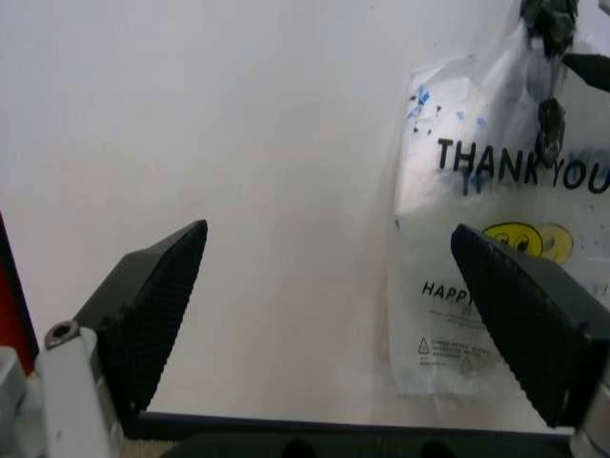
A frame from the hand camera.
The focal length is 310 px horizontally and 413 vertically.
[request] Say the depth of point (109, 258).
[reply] 51.7 cm
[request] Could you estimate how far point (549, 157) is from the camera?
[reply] 40.3 cm
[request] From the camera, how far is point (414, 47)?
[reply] 41.1 cm
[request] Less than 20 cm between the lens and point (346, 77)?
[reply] No
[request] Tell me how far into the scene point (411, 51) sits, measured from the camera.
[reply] 41.2 cm
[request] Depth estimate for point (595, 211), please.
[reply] 42.1 cm
